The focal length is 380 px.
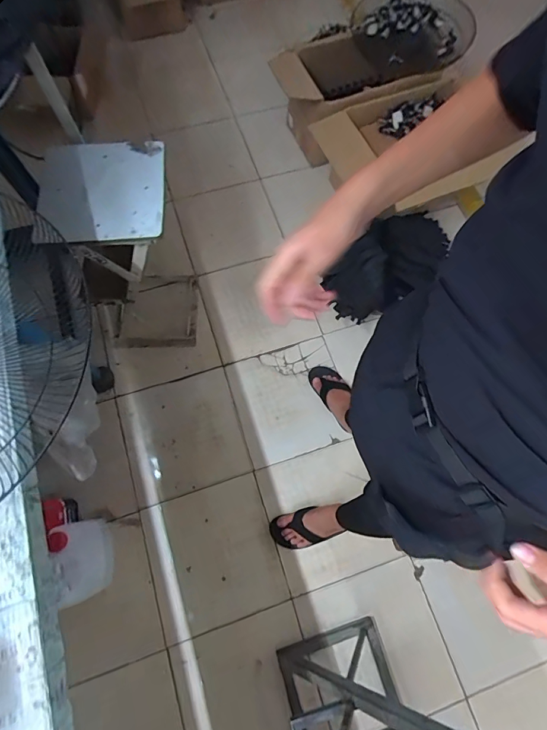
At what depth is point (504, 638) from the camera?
1.18 meters

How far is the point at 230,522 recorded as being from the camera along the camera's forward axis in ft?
4.18

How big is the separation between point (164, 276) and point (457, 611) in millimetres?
1564

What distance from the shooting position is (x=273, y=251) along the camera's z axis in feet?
5.31

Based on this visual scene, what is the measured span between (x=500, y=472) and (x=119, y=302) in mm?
1169

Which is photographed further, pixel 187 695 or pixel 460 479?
pixel 187 695

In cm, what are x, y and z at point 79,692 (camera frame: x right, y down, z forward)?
(-56.1, 94.9, 110.1)

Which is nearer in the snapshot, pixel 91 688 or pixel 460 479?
pixel 460 479

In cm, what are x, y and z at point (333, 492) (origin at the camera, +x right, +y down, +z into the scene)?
(20.4, 43.8, 130.3)

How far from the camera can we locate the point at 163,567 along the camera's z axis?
1.25 meters

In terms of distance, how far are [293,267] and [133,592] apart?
50.13 inches

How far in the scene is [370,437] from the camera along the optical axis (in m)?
0.45

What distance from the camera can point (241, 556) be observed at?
1.24 meters

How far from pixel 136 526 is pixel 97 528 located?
0.614 feet

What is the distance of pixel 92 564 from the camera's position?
105.4cm

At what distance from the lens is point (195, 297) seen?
4.899ft

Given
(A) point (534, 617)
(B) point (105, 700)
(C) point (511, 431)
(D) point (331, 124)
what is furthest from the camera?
(D) point (331, 124)

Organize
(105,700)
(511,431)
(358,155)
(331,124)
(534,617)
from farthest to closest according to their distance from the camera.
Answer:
(358,155) > (331,124) > (105,700) > (534,617) > (511,431)

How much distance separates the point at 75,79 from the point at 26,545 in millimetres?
2188

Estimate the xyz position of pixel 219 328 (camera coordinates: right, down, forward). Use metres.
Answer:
(-0.212, -0.143, 1.487)

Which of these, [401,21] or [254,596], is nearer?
[254,596]

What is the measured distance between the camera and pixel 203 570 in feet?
3.99

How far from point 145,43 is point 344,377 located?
7.300ft
